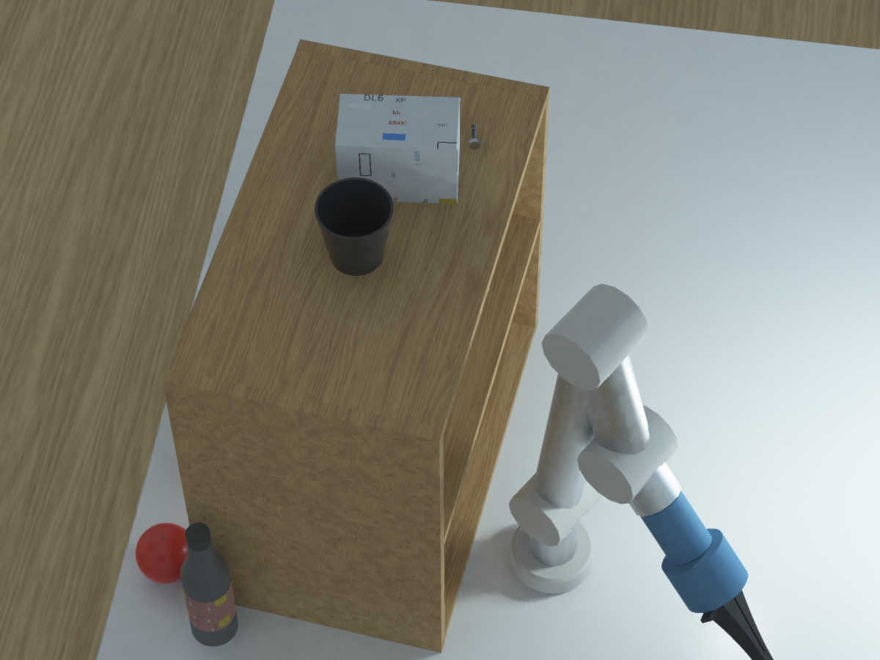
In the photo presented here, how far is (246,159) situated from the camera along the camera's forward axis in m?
3.315

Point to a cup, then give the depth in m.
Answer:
[355, 224], 2.592 m

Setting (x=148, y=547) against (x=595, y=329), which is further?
(x=148, y=547)

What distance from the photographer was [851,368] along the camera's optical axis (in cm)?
309.1

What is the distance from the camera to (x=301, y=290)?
2559 mm

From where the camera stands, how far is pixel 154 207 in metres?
4.331

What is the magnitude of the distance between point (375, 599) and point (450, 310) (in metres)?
0.432

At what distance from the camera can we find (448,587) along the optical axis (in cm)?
287.8

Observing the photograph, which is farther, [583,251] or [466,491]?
[583,251]

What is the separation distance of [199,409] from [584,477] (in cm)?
48.9

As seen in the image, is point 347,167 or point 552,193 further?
point 552,193

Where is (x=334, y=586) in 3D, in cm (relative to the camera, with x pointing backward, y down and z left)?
(-277.1, 31.6, 13.0)

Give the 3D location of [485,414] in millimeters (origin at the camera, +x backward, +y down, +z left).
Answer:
(-3031, 114, -61)

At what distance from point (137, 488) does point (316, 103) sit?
1.411 metres

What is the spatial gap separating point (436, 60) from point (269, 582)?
0.976 m

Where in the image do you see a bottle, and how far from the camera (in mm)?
(207, 589), 2733 mm

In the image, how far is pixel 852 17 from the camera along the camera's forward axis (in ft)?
15.128

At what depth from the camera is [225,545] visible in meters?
2.761

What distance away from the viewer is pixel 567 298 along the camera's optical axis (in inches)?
124.54
